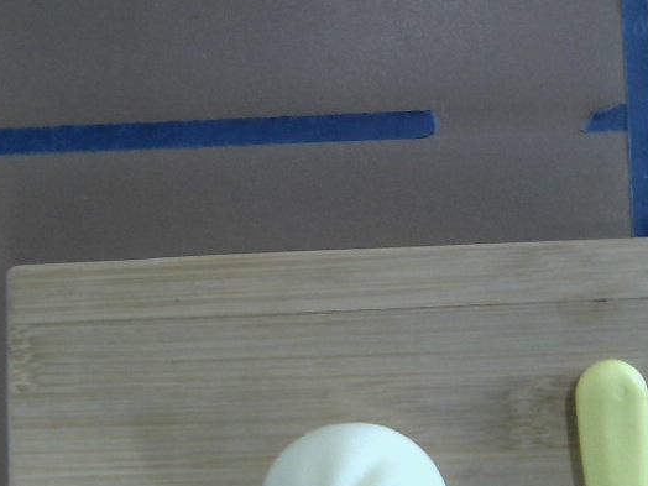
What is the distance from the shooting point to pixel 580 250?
0.187 m

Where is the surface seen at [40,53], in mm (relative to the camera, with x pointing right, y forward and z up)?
(-105, 206, 70)

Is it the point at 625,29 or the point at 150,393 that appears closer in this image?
the point at 150,393

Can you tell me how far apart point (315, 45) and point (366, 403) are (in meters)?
0.126

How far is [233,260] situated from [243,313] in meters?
0.018

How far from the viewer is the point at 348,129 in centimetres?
20.4

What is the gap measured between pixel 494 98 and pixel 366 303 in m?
0.087

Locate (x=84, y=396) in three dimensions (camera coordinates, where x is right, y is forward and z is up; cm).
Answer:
(-7.8, 18.4, -5.0)

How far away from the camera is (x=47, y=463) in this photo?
183 millimetres

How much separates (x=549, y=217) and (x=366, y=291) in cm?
7.1

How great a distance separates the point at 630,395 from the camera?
176 mm

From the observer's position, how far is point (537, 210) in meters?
0.203

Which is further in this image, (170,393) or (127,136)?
(127,136)

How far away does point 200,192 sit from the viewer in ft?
0.668

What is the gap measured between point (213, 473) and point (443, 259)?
0.331 ft

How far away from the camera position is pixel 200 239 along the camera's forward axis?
0.203 metres

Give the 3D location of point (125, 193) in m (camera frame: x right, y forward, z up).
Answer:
(-0.072, 0.204, 0.018)

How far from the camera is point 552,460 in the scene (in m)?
0.182

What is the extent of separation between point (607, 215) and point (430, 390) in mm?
88

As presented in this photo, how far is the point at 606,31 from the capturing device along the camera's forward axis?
0.673ft
